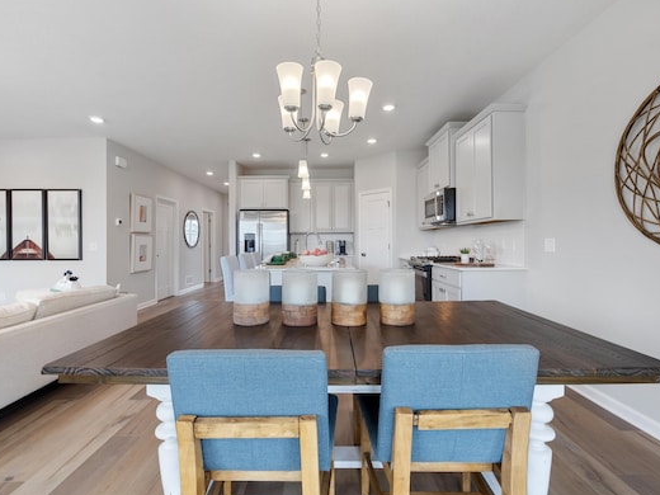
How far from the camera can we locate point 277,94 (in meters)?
3.58

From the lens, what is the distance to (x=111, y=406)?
2.36 meters

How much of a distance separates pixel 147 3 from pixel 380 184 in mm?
4372

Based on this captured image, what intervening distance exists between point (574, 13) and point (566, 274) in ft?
6.15

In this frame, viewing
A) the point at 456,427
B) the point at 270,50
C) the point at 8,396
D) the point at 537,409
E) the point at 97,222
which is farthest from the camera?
the point at 97,222

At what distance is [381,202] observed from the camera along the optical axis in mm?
5970

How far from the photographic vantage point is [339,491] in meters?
1.54

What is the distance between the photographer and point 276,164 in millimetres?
6702

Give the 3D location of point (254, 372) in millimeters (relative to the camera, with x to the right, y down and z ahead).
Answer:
(-196, 324, 865)

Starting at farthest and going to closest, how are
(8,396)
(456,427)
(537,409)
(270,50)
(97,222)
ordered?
1. (97,222)
2. (270,50)
3. (8,396)
4. (537,409)
5. (456,427)

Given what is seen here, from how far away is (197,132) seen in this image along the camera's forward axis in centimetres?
475

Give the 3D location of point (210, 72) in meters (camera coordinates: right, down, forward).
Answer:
(-1.10, -1.60, 3.11)

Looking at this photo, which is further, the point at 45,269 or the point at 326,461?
the point at 45,269

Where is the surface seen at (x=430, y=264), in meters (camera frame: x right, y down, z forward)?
(1.23, 0.21, 4.09)

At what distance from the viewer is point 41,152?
4.98 meters

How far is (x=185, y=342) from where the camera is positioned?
1.20m

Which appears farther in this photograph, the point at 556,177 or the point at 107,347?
the point at 556,177

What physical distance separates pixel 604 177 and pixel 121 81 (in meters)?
4.17

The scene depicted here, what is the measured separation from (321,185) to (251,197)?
1.45m

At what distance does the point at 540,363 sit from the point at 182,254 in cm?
755

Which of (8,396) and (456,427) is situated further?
(8,396)

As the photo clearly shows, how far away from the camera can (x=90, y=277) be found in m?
4.96

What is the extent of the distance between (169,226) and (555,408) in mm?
6883
